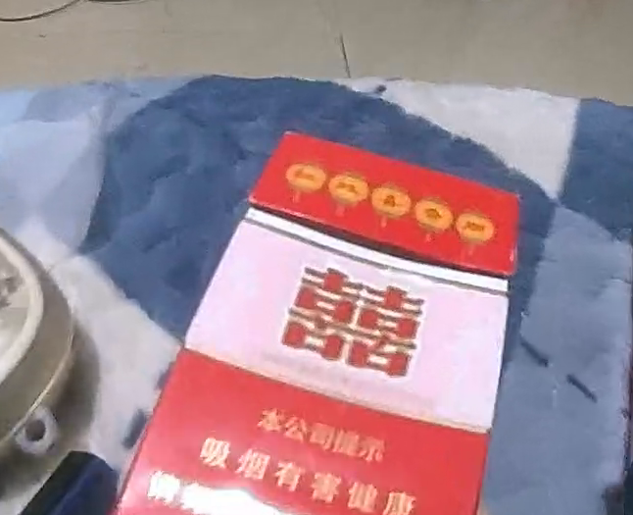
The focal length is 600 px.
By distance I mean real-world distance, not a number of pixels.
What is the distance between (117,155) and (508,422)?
117 millimetres

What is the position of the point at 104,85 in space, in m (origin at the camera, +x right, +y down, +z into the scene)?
(-0.069, -0.056, 0.182)

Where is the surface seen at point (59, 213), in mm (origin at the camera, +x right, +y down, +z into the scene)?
(-63, -11, 139)

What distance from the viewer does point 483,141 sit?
0.570ft

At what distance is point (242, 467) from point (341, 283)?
3.8 centimetres

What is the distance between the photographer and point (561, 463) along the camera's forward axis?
11.5 cm

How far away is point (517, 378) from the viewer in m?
0.127

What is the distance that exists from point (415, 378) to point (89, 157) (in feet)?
0.343

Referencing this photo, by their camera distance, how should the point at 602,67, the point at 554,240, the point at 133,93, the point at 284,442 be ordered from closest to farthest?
1. the point at 284,442
2. the point at 554,240
3. the point at 133,93
4. the point at 602,67

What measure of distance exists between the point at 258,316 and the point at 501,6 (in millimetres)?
1465

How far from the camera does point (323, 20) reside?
1.165 m

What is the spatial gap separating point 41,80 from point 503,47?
3.036 feet

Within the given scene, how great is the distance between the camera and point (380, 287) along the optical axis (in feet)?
0.358

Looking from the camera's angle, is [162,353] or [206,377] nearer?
[206,377]

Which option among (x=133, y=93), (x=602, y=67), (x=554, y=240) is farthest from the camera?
(x=602, y=67)

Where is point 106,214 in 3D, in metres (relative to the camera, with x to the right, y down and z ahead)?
(-0.051, -0.011, 0.141)

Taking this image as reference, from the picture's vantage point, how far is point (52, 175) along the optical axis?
0.482ft

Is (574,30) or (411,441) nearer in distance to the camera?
(411,441)

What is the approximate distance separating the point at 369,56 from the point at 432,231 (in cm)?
104.8

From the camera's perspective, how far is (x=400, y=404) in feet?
0.317

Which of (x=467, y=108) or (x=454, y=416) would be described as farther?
(x=467, y=108)

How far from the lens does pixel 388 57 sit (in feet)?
3.618

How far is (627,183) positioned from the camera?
170 mm
